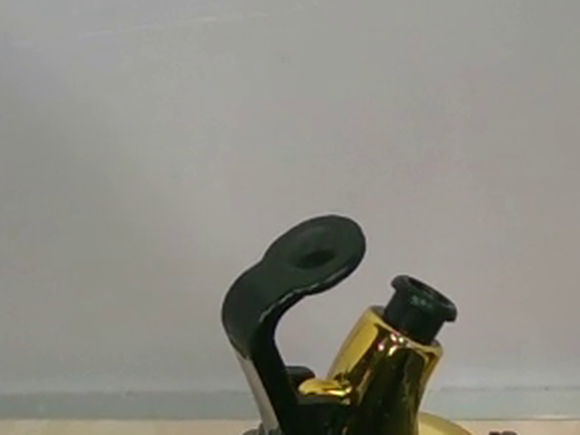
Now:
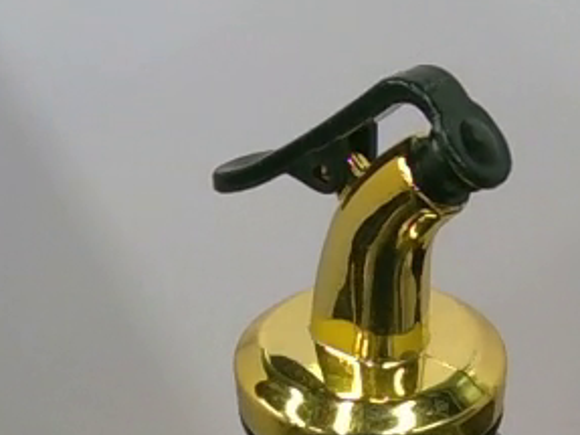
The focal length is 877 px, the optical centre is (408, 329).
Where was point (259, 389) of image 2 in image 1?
moved
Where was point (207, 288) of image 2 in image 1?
out of view
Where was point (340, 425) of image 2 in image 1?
moved
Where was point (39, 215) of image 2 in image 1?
out of view
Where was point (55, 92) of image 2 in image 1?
out of view
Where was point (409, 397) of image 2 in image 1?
moved
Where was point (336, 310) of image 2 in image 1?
moved
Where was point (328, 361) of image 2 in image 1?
moved
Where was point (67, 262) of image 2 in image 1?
out of view
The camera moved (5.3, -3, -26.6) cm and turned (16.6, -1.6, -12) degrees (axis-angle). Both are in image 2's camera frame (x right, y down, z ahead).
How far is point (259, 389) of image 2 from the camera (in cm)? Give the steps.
In image 1: it moved, so can't triangulate
Depth ~ 9.9 cm
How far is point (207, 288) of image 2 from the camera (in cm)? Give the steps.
In image 1: out of view, so can't triangulate
Depth ~ 66.2 cm
